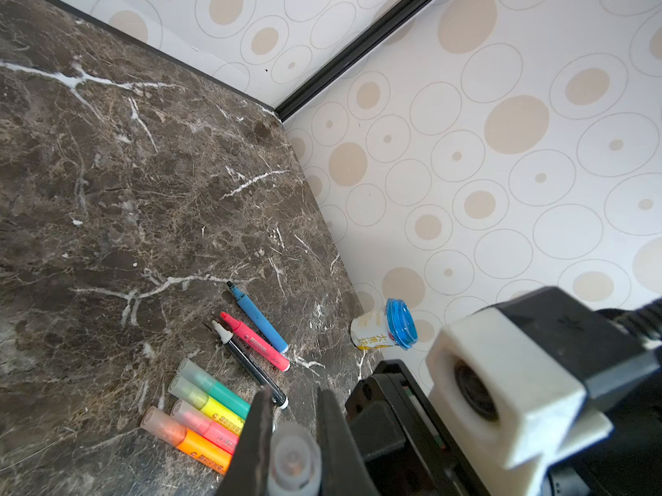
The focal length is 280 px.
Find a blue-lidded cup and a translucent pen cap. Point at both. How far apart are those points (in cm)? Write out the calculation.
Blue-lidded cup: pixel (382, 327), depth ≈ 53.7 cm
Translucent pen cap: pixel (184, 389), depth ≈ 25.0 cm
Difference across the image ≈ 27.3 cm
Depth difference = 53.7 - 25.0 = 28.7 cm
Straight-line distance = √(difference across the image² + depth difference²) = √(27.3² + 28.7²) = 39.6 cm
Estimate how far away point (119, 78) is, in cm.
33.9
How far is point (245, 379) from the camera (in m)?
0.33
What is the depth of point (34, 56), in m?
0.26
